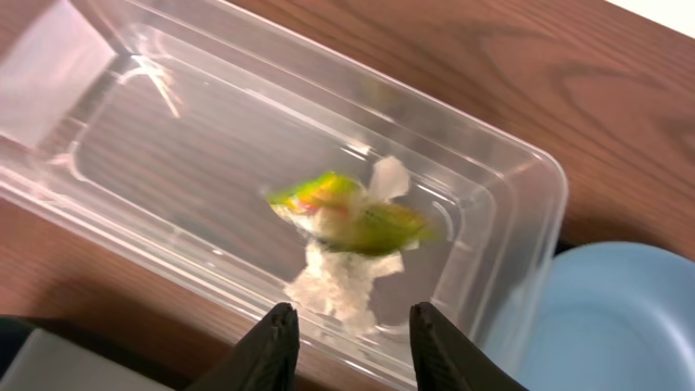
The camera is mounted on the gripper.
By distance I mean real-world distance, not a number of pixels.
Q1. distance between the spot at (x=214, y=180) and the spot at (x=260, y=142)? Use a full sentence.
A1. In the real scene, the spot at (x=214, y=180) and the spot at (x=260, y=142) are separated by 4.5 centimetres, point to point.

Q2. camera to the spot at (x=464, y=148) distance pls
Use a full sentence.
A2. The camera's distance to the spot at (x=464, y=148) comes out to 28.6 centimetres.

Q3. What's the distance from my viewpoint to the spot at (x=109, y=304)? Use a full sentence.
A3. The depth of the spot at (x=109, y=304) is 24.1 centimetres.

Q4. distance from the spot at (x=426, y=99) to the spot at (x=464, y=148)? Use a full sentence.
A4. Taking depth into account, the spot at (x=426, y=99) and the spot at (x=464, y=148) are 5.1 centimetres apart.

